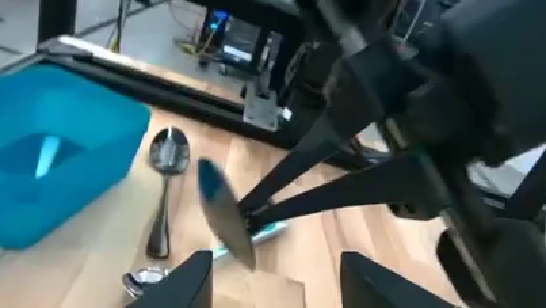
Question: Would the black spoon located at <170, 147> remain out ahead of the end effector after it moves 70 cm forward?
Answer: No

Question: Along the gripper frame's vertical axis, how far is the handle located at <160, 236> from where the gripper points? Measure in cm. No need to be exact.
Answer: The up/down move of the end effector in its own frame that lines it up with the handle located at <160, 236> is 11 cm down.

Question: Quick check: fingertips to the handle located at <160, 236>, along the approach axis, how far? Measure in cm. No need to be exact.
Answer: Approximately 24 cm.

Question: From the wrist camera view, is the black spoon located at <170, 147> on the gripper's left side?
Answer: Yes

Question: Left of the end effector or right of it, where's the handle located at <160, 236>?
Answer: That's left.

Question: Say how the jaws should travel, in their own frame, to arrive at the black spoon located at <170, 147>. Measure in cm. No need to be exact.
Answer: Shift 8 cm left, 6 cm down and 36 cm forward.

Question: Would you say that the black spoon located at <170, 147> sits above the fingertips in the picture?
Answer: Yes.

